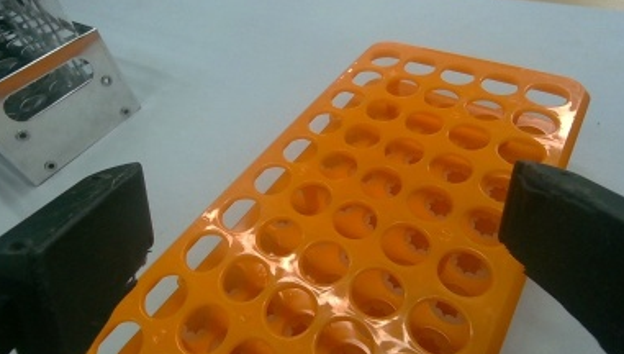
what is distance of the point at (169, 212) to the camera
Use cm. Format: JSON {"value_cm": 22.5}
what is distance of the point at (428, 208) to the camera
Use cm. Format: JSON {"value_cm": 15.2}
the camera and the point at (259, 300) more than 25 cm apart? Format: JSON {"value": false}
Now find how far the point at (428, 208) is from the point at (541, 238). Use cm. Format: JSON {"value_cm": 7.6}
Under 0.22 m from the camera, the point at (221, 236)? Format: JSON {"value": true}
